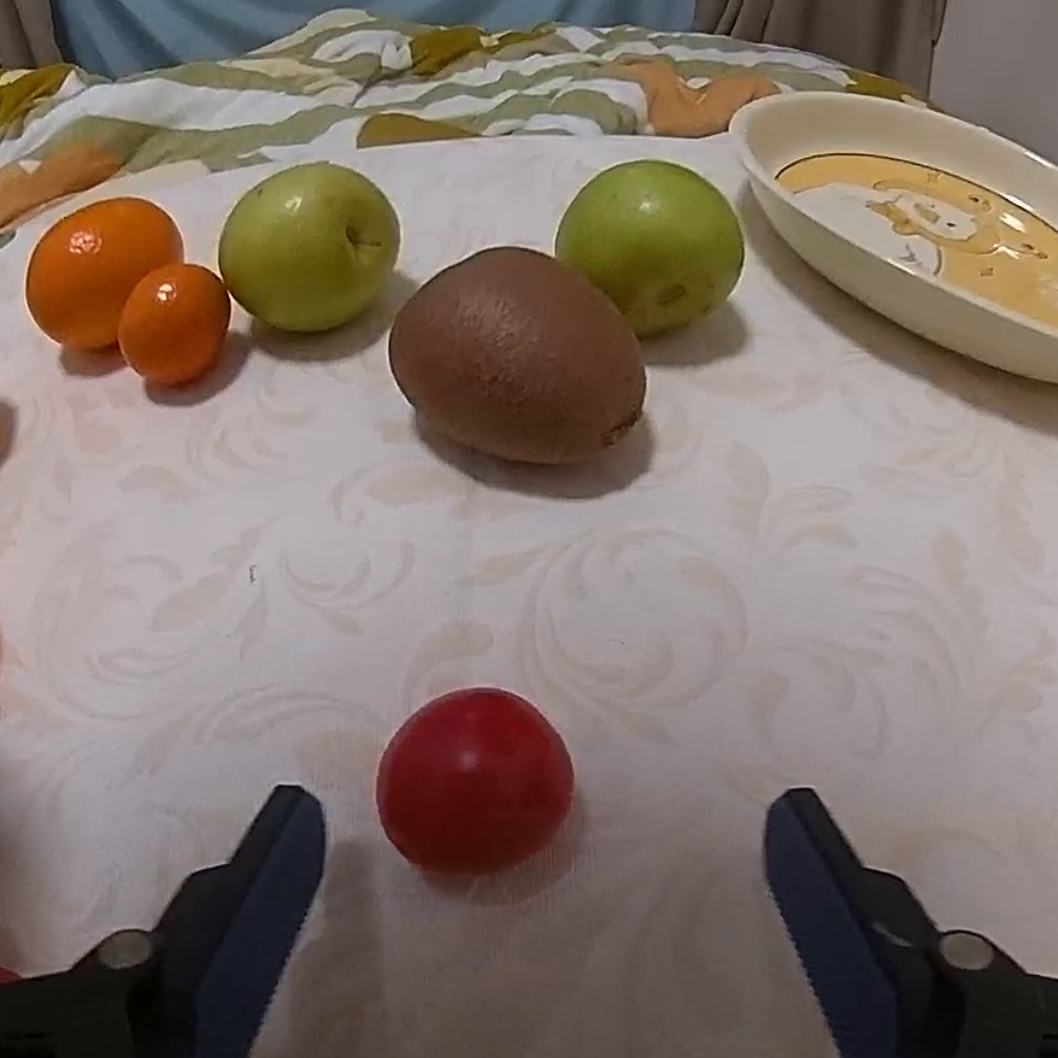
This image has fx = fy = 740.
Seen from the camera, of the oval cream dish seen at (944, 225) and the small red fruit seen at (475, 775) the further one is the oval cream dish.
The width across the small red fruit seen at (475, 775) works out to 3.3 cm.
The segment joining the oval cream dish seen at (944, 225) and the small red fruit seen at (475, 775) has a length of 29.1 cm.
